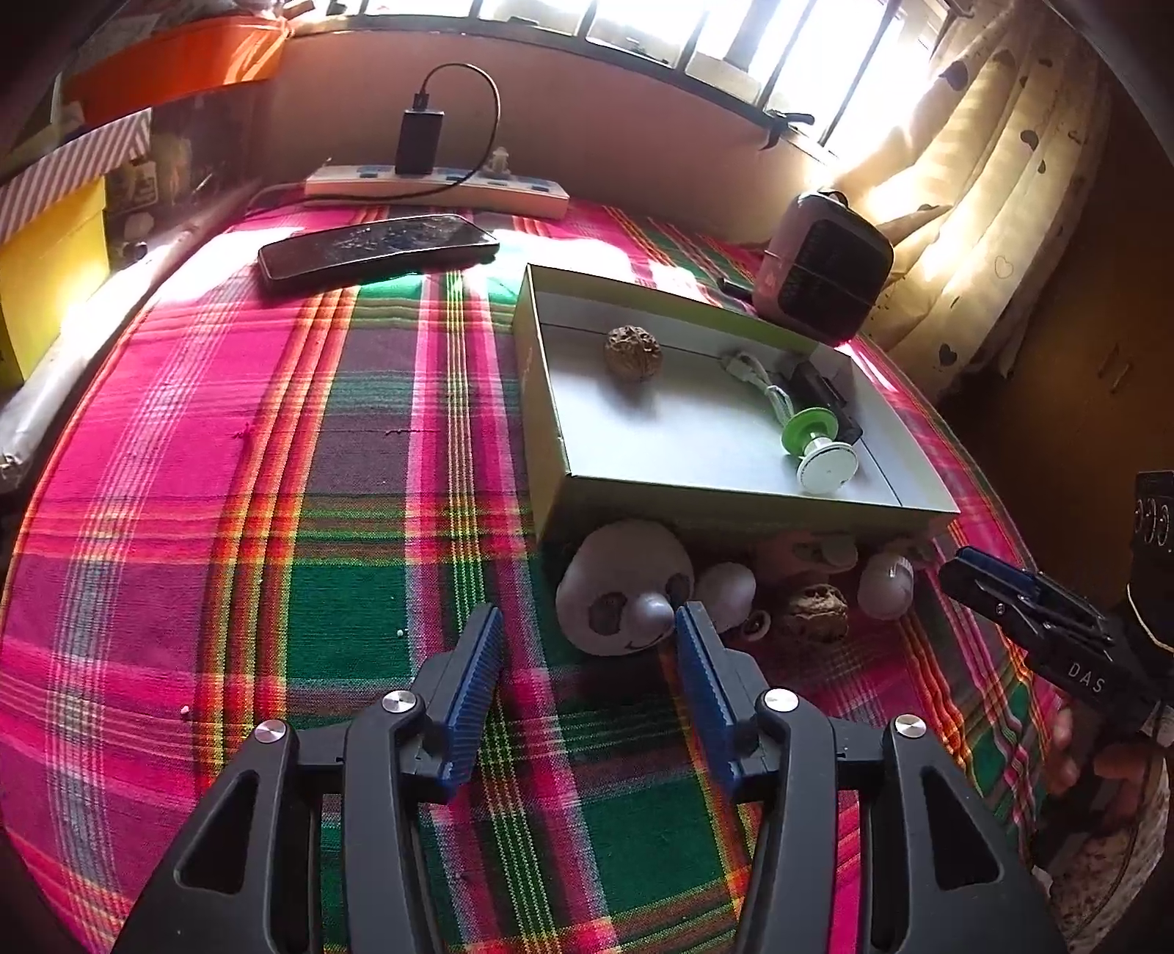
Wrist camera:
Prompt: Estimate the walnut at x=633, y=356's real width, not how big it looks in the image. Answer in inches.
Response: 1 in

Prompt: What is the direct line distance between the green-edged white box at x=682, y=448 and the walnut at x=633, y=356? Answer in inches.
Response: Roughly 2 in in a straight line.

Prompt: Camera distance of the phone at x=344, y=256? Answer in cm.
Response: Somewhere near 21 cm.

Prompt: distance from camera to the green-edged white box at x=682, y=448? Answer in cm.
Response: It's 20 cm away.

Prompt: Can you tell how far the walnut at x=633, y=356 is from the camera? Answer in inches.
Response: Roughly 8 in.

